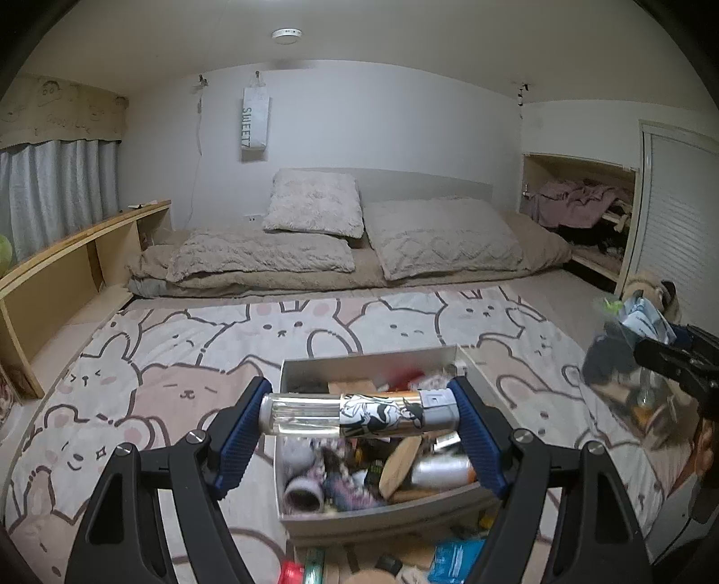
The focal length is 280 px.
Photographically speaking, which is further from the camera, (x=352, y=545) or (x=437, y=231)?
(x=437, y=231)

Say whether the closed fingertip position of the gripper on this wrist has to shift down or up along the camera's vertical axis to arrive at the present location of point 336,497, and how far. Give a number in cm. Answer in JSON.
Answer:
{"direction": "down", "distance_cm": 17.2}

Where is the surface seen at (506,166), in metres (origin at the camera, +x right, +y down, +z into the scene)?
(0.881, -0.832, 1.292)

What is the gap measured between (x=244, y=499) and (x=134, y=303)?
82.2 centimetres

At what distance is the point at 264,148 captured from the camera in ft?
3.44

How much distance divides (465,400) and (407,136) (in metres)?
1.38

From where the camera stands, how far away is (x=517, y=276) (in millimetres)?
1038

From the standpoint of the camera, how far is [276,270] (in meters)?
0.89

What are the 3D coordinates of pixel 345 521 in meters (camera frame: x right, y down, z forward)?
(-0.011, 0.206, 0.208)

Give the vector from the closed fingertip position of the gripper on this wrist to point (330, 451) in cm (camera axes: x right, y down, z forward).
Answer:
(-2.9, 12.2, 14.2)

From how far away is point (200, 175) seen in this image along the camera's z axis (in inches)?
40.68

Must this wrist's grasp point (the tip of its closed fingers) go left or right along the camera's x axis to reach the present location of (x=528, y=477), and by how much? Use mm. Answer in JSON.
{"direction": "right", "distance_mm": 46}

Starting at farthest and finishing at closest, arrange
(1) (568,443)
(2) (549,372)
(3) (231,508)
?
(2) (549,372) > (1) (568,443) > (3) (231,508)

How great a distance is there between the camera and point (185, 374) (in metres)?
0.52

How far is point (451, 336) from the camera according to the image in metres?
0.69

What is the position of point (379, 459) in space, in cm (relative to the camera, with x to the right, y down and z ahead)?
(2.9, 18.7, 30.5)

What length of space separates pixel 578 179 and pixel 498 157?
0.53 m

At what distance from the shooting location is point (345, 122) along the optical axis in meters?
1.06

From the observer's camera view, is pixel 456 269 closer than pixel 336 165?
Yes

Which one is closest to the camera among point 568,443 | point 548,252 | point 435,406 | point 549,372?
point 435,406

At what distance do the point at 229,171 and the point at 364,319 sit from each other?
945 mm

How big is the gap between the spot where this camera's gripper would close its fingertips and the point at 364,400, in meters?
0.03

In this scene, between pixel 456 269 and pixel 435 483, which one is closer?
pixel 435 483

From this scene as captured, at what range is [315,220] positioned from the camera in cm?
99.8

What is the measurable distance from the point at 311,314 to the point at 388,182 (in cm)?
83.7

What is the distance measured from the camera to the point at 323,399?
0.11 metres

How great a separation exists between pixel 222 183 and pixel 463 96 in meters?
1.31
